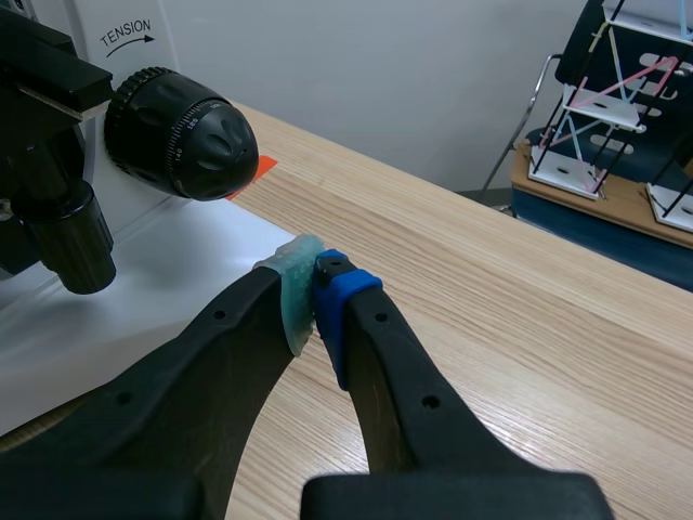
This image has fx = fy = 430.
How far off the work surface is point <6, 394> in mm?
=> It's 46 millimeters up.
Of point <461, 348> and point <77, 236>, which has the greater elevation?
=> It's point <77, 236>.
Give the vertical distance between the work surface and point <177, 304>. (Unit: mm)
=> It's 50 millimeters up.
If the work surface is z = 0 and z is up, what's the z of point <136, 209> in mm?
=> Its height is 82 millimeters.
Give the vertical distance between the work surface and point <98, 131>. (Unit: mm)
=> It's 134 millimeters up.
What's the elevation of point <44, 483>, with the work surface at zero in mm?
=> It's 193 millimeters up.
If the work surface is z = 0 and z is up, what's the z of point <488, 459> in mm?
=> Its height is 189 millimeters.
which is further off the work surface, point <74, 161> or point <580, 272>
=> It's point <74, 161>.
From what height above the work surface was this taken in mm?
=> The camera is at 246 millimeters.
